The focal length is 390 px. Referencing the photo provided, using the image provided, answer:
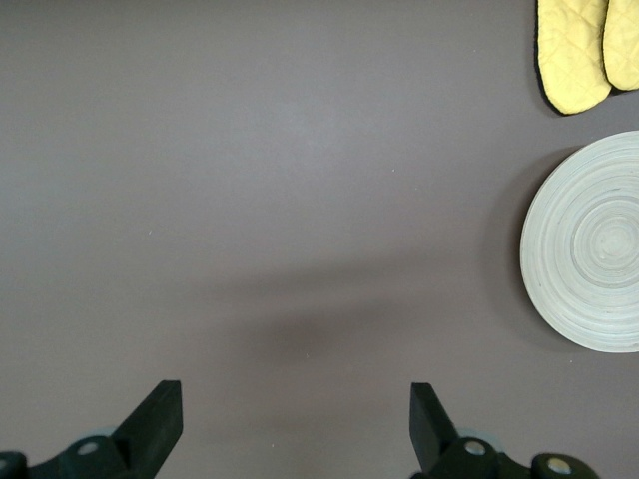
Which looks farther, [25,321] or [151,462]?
[25,321]

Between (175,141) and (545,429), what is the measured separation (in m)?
0.68

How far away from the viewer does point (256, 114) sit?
50.8 cm

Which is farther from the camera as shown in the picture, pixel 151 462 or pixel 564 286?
pixel 564 286

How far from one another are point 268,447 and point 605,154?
2.039ft

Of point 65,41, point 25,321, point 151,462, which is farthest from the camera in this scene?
point 25,321

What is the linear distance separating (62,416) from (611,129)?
874 mm

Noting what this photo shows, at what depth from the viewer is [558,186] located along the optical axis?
1.657 feet

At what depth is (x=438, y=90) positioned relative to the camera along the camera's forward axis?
1.666 ft

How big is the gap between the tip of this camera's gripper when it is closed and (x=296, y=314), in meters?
0.38

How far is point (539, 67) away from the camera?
49.9 cm

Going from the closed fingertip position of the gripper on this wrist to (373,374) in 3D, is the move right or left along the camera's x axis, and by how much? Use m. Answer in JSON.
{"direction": "right", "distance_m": 0.085}

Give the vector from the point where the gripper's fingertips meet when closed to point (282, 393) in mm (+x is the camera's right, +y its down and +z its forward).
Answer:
(-49, 155, 396)

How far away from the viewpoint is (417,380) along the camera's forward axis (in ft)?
1.84

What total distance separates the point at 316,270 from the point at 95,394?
0.37 metres

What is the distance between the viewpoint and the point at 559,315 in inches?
20.89

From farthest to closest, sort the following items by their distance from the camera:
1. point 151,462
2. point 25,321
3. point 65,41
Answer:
point 25,321 → point 65,41 → point 151,462

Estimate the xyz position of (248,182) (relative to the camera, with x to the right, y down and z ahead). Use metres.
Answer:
(-0.100, -0.083, 0.519)

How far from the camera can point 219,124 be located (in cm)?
50.9

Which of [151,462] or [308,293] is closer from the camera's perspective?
[151,462]

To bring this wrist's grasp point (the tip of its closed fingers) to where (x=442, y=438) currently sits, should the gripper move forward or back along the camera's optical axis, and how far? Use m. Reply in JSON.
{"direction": "back", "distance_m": 0.051}

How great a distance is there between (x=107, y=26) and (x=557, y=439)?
0.86m

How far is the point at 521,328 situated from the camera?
556 mm

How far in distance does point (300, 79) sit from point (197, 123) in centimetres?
14.7

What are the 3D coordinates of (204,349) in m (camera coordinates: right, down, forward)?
(-0.169, 0.151, 0.550)

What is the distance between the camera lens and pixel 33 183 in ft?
1.69

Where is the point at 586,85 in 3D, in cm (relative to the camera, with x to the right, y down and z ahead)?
(34.3, -20.6, 49.8)
